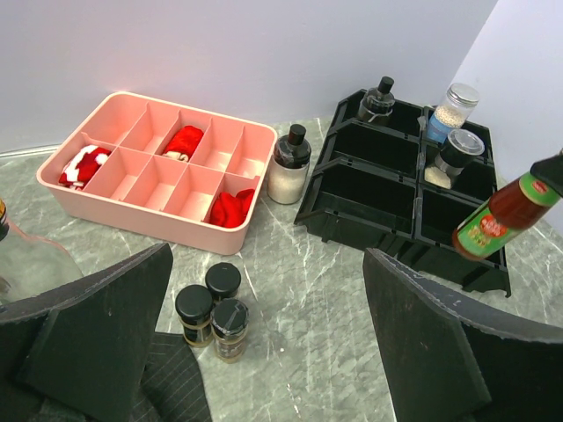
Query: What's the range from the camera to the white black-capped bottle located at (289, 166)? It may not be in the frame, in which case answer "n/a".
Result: Approximately 540 mm.
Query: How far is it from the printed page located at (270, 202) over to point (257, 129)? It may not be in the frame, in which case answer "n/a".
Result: n/a
